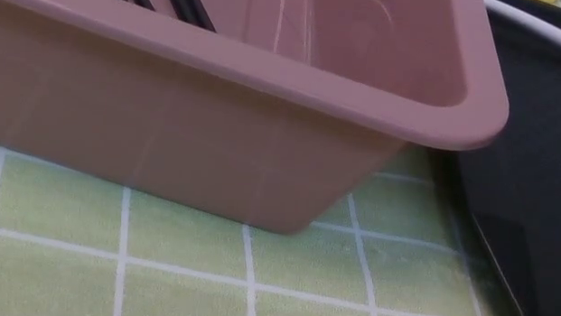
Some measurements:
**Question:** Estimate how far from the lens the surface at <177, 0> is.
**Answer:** I'd say 40 cm.

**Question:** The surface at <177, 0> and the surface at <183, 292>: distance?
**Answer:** The distance is about 17 cm.

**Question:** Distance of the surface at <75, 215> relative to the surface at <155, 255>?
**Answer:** Roughly 3 cm in a straight line.

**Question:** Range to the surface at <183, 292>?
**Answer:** Roughly 29 cm from the viewpoint.

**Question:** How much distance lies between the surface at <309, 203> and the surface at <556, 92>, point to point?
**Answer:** Around 25 cm, point to point.

